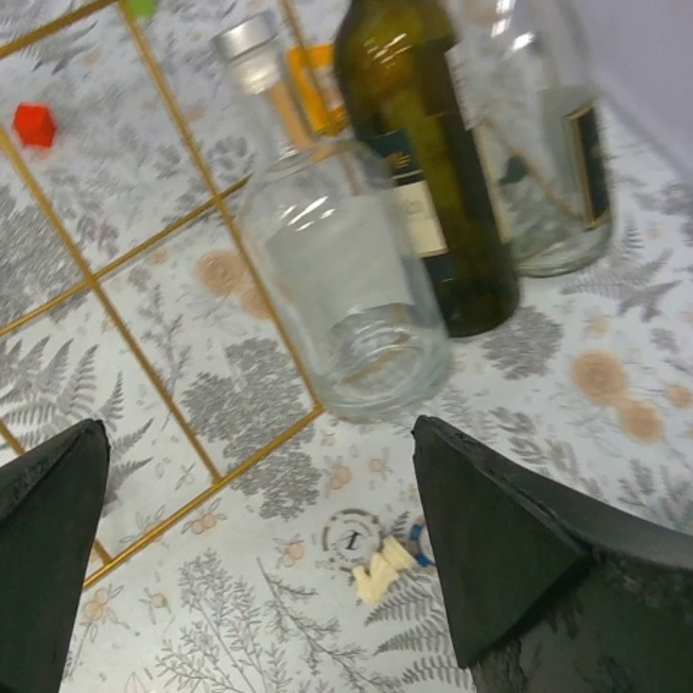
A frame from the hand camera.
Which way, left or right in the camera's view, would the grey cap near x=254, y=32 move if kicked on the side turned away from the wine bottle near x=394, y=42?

right

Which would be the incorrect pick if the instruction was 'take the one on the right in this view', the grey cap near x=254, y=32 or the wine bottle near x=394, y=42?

the grey cap

